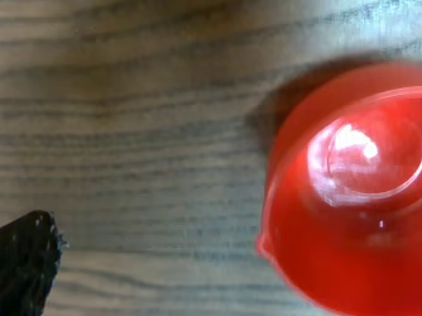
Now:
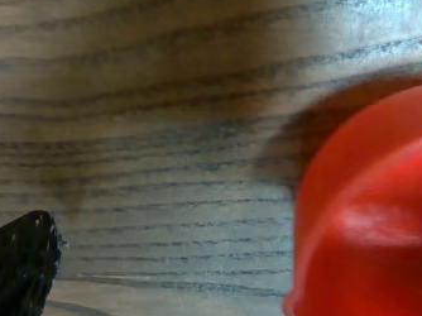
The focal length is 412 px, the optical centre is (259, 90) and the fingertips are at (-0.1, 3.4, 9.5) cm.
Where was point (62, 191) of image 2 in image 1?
[98, 175]
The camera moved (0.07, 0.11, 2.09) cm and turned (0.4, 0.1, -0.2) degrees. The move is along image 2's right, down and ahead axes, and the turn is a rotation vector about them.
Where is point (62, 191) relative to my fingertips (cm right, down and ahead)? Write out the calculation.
Same point in image 1: (98, 175)
Lens distortion: small
With the camera's turn undone = (98, 175) rotated by (-0.4, -0.1, 0.2) degrees = (97, 177)
Shift in x = 97 - 62 = 35 px
Pixels from centre = 97 - 259 = -162 px
Depth = (focal length * move right - pixels from centre * move ahead) / shift = (412 * 0.07 - (-162) * 2.09) / 35 = (28.84 - (-338.58)) / 35 = 367.42 / 35 = 10.5 cm
Right of the camera = (x - centre x) * depth / focal length = (62 - 259) * 10.5 / 412 = -5.0 cm
Down from the camera = (y - centre y) * depth / focal length = (191 - 90) * 10.5 / 412 = 2.6 cm
Offset = (right, down, depth) - fingertips = (-5.0, 2.6, 10.5) - (-0.1, 3.4, 9.5) = (-4.9, -0.8, 1.0) cm
Between the fingers? maybe
